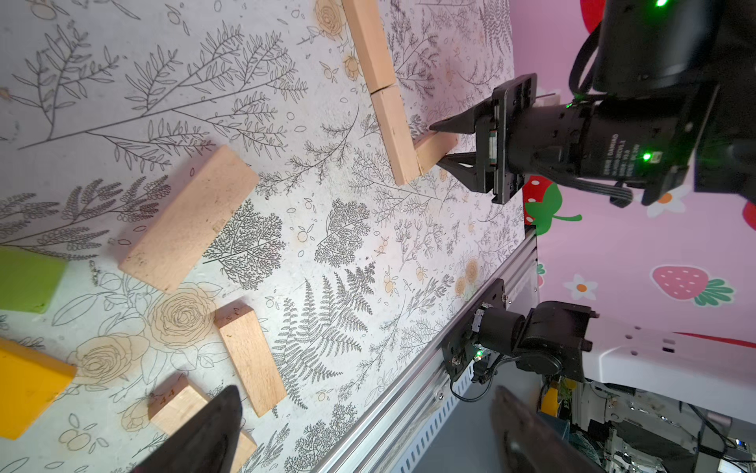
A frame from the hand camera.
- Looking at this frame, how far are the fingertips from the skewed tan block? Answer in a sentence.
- Measured from the fingertips, the skewed tan block is 14.4 cm away.
